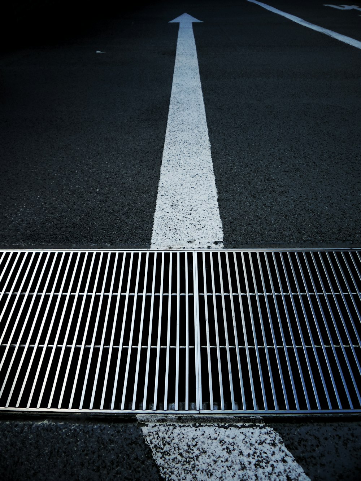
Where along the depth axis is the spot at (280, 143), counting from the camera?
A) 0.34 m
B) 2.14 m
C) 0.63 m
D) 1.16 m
B
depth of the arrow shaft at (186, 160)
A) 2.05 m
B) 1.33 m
A
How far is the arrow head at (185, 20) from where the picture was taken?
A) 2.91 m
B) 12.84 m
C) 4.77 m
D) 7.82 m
C
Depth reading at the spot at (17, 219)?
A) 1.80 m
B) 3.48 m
A
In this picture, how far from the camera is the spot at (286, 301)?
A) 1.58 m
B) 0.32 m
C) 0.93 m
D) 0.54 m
A
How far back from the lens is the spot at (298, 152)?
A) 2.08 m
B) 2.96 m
A
